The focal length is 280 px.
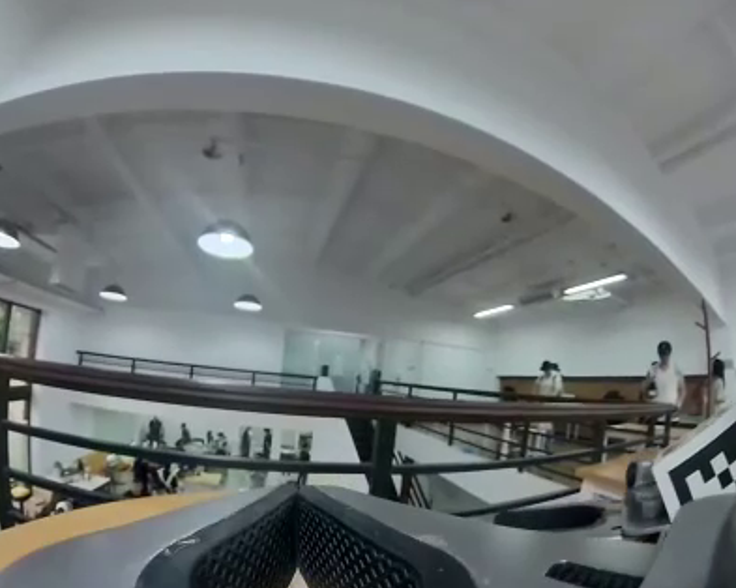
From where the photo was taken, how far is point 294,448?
5.926 metres

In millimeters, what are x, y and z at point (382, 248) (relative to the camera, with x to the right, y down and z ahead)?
(274, -818, 5229)

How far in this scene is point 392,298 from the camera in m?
6.642

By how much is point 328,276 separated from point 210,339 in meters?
2.862

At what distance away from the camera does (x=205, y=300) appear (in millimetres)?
5188

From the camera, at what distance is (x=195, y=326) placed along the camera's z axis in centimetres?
511.4

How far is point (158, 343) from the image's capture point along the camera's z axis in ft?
15.476

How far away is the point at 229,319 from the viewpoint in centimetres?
543.2

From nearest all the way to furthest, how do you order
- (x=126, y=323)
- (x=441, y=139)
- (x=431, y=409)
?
(x=431, y=409)
(x=441, y=139)
(x=126, y=323)

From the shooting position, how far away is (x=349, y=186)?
3.667 m

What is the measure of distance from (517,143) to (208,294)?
18.280 feet

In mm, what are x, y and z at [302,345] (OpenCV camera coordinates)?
(-1420, 1124, 6065)

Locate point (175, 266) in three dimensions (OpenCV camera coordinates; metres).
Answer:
(-3.755, -0.684, 4.830)

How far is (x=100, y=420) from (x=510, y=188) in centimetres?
896.0

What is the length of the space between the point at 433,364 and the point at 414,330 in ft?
3.054

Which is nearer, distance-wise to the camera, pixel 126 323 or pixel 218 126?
pixel 218 126

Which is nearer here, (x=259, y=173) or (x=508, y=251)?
(x=259, y=173)

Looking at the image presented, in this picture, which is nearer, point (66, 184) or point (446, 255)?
point (66, 184)

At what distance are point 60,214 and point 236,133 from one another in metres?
3.361

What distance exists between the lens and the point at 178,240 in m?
4.373

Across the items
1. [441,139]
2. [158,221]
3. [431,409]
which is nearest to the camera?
[431,409]

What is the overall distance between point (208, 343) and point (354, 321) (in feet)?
10.543

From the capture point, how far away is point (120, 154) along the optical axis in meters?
2.456
